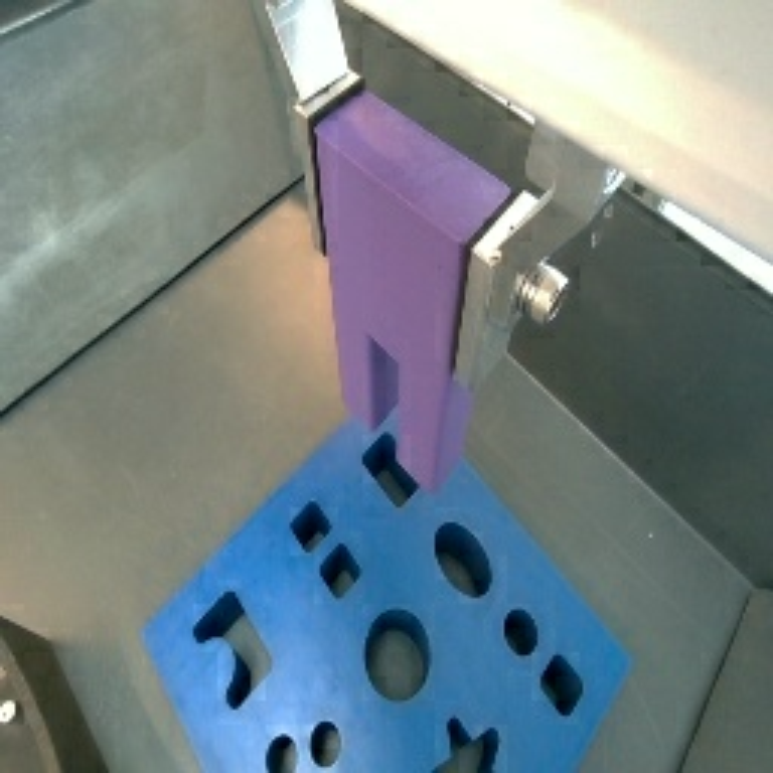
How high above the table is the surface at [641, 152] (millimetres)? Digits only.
333

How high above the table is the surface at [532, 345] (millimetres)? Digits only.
26

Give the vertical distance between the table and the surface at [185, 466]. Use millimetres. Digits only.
0

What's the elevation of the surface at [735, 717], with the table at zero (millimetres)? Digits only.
23

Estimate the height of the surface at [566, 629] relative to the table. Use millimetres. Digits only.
50

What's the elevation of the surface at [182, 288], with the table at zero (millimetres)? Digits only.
0

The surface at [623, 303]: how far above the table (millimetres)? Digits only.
110

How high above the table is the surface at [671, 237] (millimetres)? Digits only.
163

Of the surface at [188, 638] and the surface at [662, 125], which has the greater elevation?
surface at [662, 125]

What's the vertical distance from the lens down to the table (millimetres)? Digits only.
376

